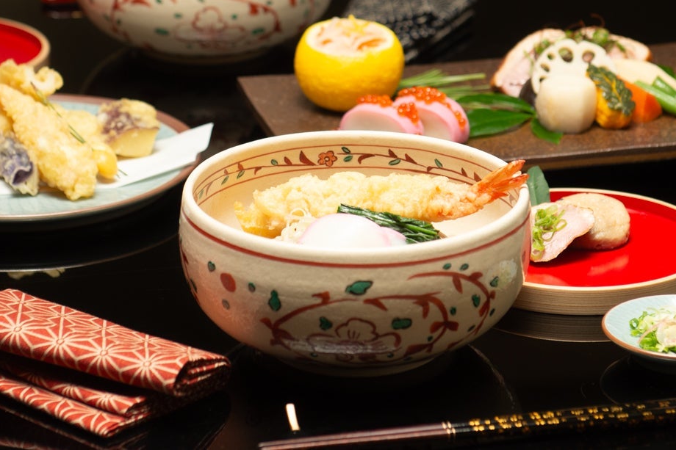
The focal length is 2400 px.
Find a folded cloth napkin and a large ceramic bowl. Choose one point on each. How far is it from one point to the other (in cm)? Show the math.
Folded cloth napkin: at (65, 346), depth ~ 118.2 cm
Large ceramic bowl: at (350, 281), depth ~ 113.2 cm
Difference in the image plane ~ 14.4 cm
Depth difference = 118.2 - 113.2 = 5.0 cm
Total distance = sqrt(difference in the image plane**2 + depth difference**2) = sqrt(14.4**2 + 5.0**2) = 15.2 cm
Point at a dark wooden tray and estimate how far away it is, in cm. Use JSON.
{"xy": [594, 146], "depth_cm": 142.6}
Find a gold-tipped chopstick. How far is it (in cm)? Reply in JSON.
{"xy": [518, 426], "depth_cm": 115.4}
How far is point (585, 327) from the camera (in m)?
1.254
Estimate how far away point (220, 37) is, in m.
1.626
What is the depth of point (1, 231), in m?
1.372
